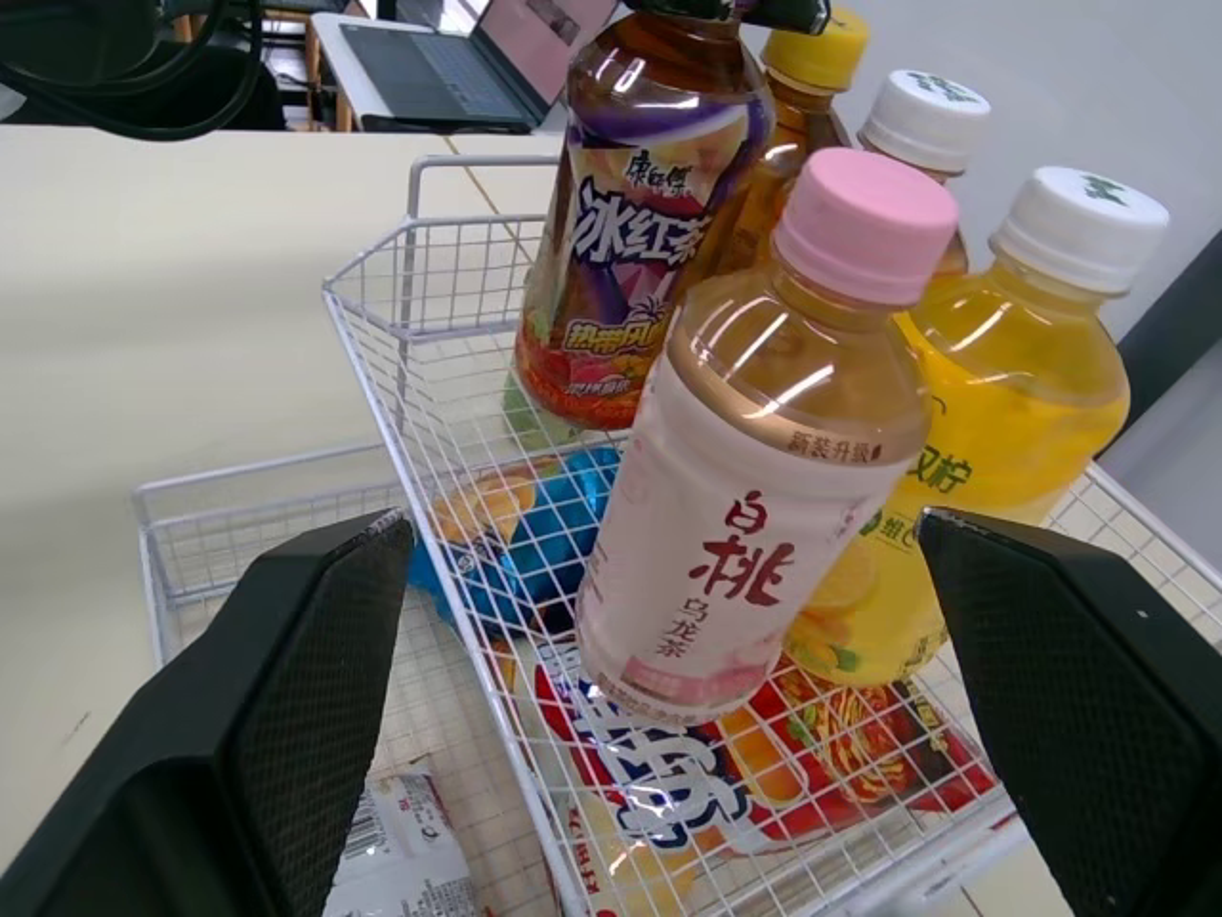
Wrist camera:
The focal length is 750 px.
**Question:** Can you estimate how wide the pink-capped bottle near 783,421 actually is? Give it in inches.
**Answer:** 2 in

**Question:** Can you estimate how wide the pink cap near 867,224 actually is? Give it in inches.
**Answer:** 1 in

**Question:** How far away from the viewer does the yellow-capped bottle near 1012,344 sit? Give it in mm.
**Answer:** 175 mm

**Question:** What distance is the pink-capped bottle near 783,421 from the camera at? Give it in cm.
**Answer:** 15 cm

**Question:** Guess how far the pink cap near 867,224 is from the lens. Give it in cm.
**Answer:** 13 cm

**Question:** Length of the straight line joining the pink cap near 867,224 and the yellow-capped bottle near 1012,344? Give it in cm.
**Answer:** 7 cm

